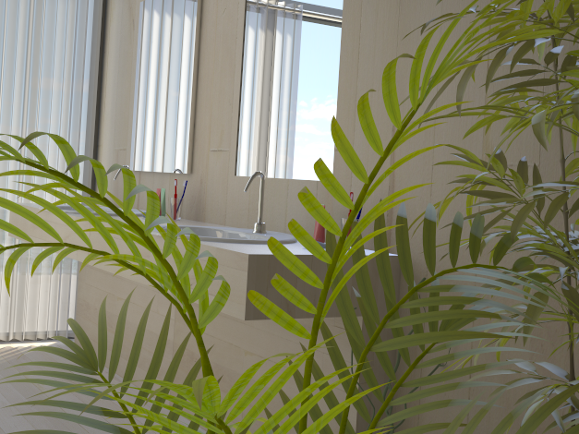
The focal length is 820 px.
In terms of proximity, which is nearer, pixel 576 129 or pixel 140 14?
pixel 576 129

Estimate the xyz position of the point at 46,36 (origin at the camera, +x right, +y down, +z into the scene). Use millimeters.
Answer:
(-1318, -980, 4306)

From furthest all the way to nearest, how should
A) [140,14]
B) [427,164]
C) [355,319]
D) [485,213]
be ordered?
[140,14] > [427,164] > [485,213] > [355,319]

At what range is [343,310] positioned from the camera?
37.5 inches

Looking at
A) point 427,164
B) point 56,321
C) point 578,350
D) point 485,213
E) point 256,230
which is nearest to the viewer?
point 485,213

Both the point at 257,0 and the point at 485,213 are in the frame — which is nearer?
the point at 485,213

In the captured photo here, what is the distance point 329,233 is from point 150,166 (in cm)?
301

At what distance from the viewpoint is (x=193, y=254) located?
0.80 metres

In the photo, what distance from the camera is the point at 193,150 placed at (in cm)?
361

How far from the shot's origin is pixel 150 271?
0.92 m

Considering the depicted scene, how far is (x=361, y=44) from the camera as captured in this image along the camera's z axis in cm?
265

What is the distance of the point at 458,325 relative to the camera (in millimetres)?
1070

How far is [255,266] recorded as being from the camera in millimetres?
2189

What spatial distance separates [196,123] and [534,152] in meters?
1.84

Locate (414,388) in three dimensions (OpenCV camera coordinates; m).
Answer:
(0.33, 0.46, 2.28)

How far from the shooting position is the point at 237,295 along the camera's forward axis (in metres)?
2.21

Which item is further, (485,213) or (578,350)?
(578,350)

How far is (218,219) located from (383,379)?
1.19 meters

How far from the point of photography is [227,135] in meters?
3.36

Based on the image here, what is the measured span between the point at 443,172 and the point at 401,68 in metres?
0.37

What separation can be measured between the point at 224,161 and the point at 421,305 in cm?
249

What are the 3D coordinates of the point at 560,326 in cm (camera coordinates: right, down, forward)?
(64, 26, 201)

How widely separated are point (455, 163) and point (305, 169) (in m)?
1.55
